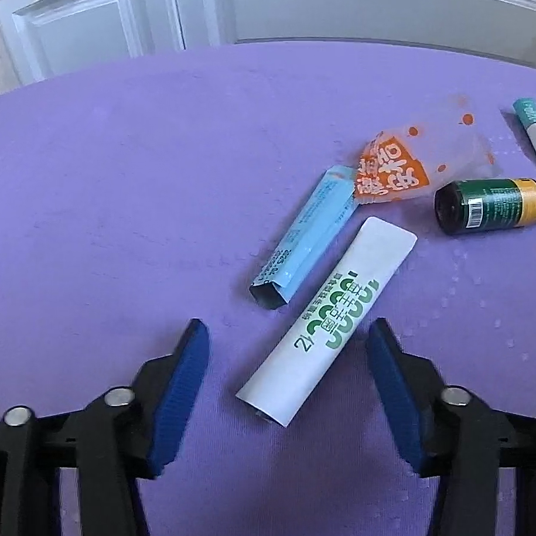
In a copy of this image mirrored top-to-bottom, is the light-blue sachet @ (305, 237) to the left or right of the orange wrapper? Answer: Left
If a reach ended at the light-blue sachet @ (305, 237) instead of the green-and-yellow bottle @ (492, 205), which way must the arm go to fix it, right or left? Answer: Right
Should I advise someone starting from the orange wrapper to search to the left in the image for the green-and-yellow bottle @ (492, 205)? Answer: No
